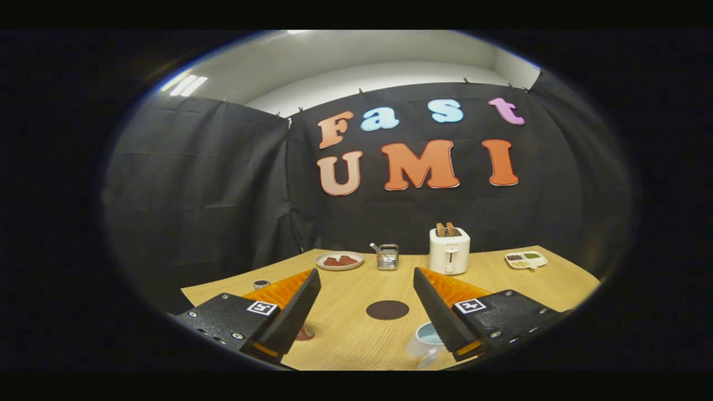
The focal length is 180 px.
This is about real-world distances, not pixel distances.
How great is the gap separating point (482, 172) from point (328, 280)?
2.855 feet

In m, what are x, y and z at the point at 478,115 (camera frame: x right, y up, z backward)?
(0.623, 0.560, -0.690)

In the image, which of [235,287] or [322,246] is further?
[322,246]

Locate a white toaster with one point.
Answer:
(449, 250)

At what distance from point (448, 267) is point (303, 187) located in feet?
3.901

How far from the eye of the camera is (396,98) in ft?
3.021

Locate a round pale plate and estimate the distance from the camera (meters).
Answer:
[339, 260], 0.781 meters

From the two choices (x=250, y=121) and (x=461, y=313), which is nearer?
(x=461, y=313)

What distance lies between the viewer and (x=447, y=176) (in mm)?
826

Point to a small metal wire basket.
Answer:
(387, 257)

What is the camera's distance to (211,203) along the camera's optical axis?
864mm

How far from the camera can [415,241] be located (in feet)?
3.110

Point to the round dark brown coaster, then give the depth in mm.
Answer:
(387,309), 379 mm

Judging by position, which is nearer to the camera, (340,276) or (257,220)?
(340,276)

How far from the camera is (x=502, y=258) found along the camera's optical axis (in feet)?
1.774

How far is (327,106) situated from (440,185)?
1.095m

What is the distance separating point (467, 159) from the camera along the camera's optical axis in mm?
763

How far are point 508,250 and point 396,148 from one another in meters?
0.842

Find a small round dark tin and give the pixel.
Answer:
[261, 283]

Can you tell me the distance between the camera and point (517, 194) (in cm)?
64.7

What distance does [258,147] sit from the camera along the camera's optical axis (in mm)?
1194

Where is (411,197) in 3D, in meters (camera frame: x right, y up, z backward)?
(0.269, 0.061, -0.941)

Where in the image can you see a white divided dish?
[526, 259]
